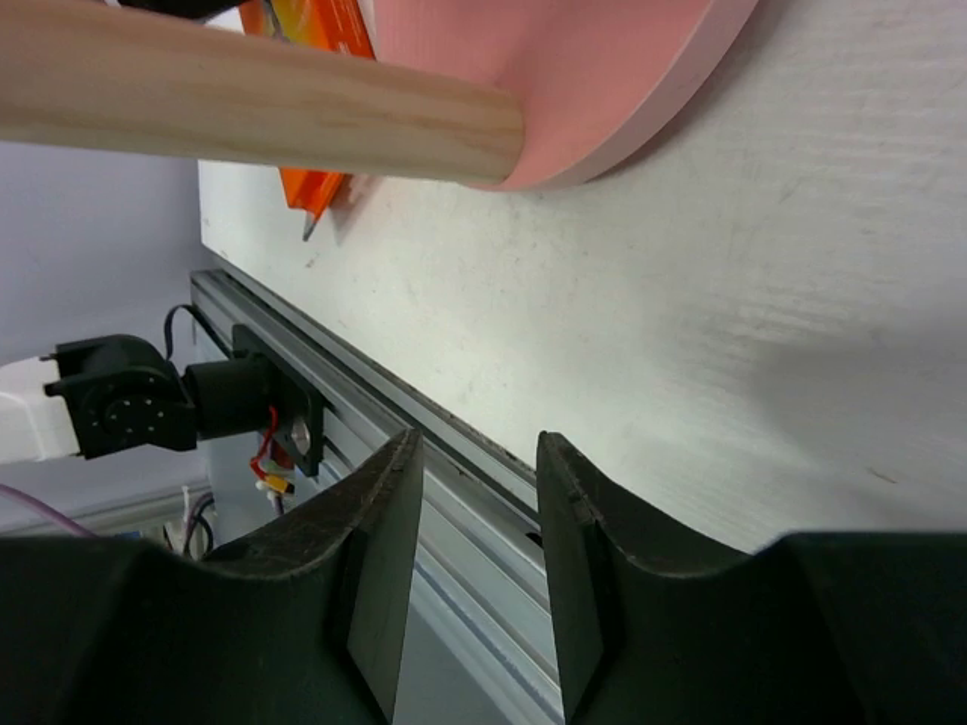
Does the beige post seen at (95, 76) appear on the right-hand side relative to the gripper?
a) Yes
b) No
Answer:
b
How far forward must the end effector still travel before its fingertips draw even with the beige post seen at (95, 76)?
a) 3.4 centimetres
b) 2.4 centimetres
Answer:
a
